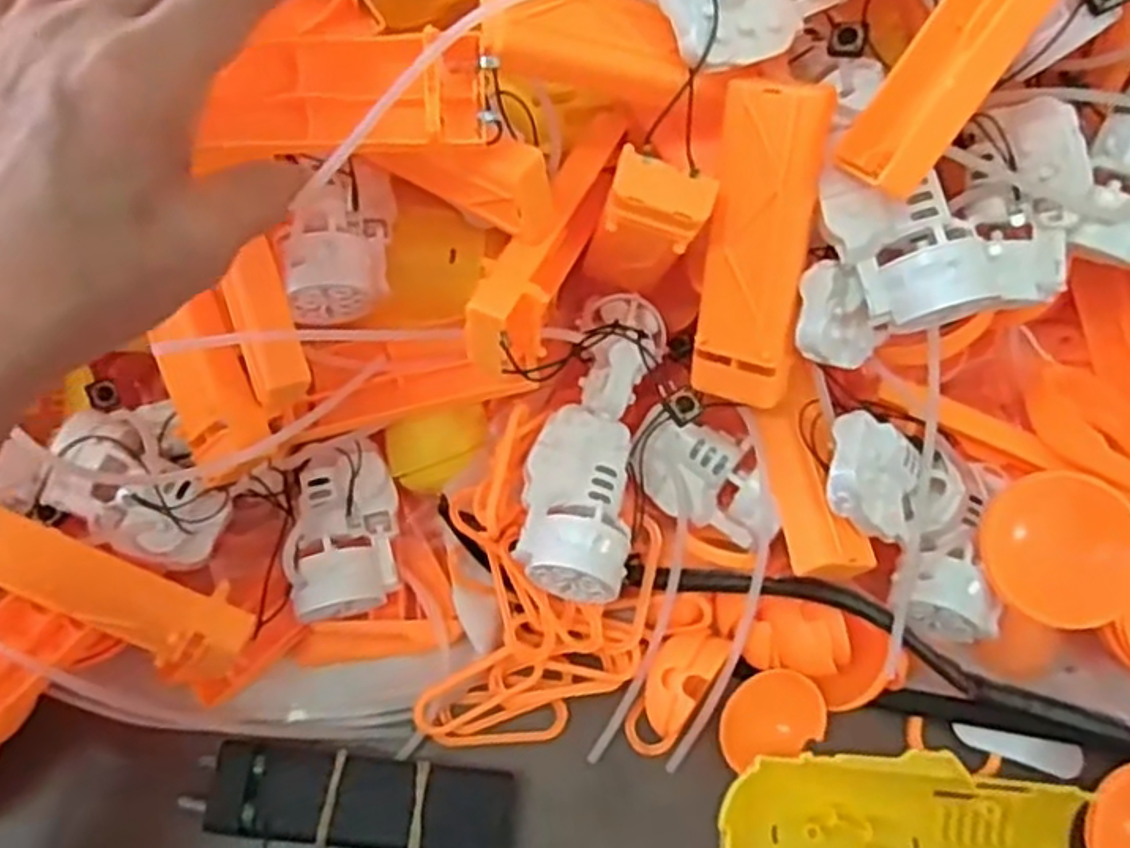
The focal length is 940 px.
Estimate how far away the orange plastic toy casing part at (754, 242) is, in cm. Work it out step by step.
Edge pixels: (782, 82), (736, 404)
True size ≈ 11.0 cm
Size in the image = √((782 − 736)² + (404 − 82)²) = 325 px
Distance = focal length × true size ÷ size in the image = 940 × 11.0 ÷ 325 = 31.8 cm
